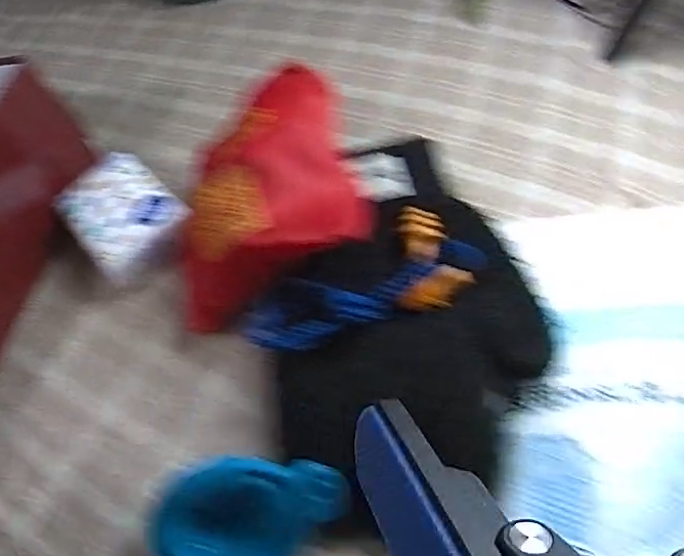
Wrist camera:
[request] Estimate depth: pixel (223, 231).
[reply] 28.2 cm
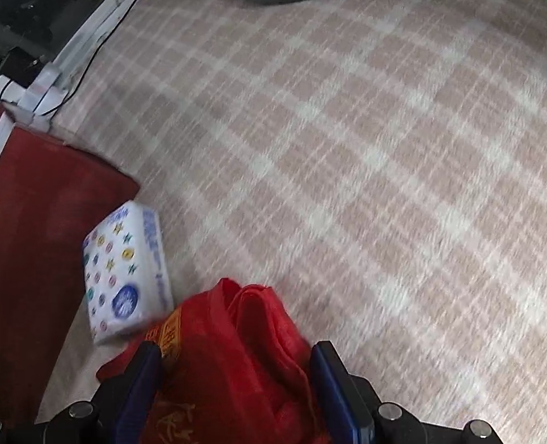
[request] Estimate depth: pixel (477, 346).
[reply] 10.0 cm
